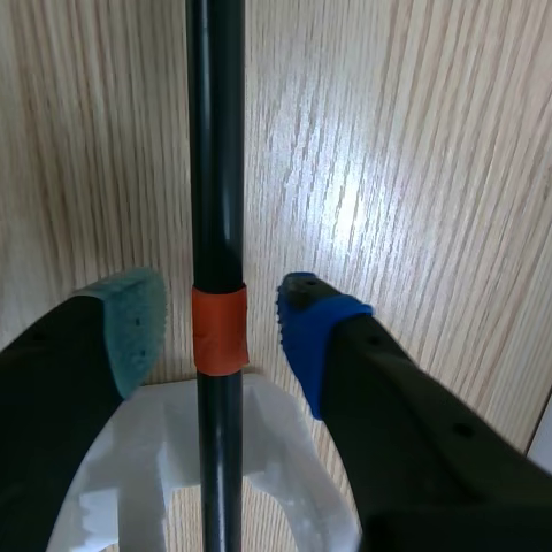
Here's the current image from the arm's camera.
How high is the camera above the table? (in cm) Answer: 11.6 cm
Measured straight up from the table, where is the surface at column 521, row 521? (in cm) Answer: 9.7 cm
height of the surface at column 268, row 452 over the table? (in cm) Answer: 2.3 cm
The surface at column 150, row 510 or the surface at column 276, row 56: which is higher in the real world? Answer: the surface at column 150, row 510
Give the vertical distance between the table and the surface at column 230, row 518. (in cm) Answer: 4.0 cm
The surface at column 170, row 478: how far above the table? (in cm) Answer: 2.8 cm
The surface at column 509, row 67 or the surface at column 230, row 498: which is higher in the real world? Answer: the surface at column 230, row 498
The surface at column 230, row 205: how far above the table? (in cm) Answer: 3.4 cm
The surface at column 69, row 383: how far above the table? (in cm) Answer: 5.1 cm
